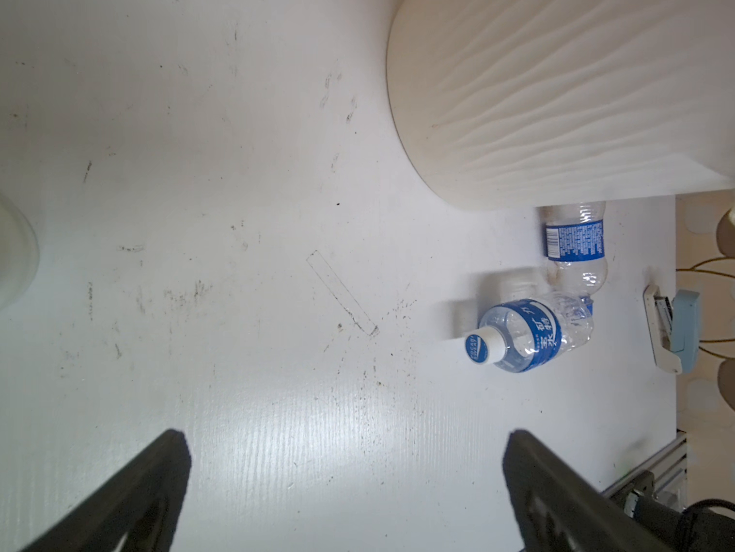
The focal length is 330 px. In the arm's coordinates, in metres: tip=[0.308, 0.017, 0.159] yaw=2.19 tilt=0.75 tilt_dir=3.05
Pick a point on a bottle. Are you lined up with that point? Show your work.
Bottle: at (528, 330)
Going straight down, the gripper lands at: (236, 358)
Gap right in the image ≈ 0.254 m
Gap up in the image ≈ 0.007 m
Image right, in the arm's axes = (cos(yaw), sin(yaw)) = (cos(2.19), sin(2.19)) = (-0.580, 0.814)
Image up, in the arm's axes = (-sin(yaw), cos(yaw)) = (-0.814, -0.580)
Move = gap right * image right + gap up * image up = 0.254 * (-0.580, 0.814) + 0.007 * (-0.814, -0.580) = (-0.153, 0.203) m
New position = tip + move = (0.308, 0.017) + (-0.153, 0.203) = (0.155, 0.220) m
Distance to move = sqrt((-0.153)^2 + 0.203^2) = 0.254 m
Lined up (within 0.02 m)? 0.254 >= 0.02, so no
